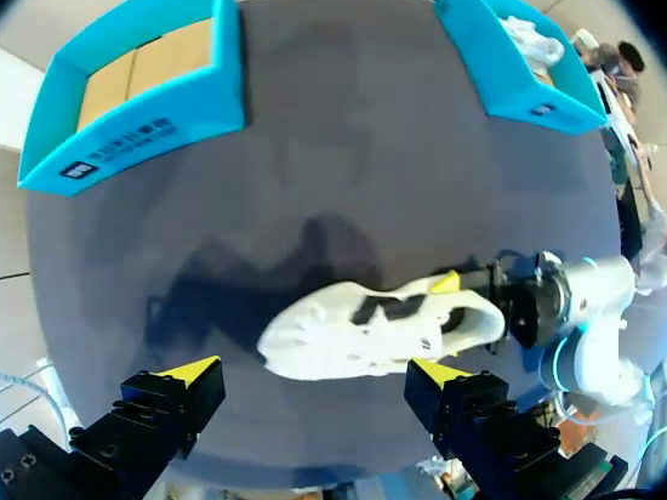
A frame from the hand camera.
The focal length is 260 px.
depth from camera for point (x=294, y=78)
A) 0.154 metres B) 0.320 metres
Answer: B
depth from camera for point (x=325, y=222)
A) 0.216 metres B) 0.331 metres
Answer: B
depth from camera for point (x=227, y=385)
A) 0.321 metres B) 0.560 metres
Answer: A
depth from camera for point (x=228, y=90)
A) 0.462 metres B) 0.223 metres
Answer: B
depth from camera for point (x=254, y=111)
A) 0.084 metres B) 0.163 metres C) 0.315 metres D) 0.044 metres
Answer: C
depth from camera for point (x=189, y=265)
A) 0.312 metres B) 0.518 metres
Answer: A
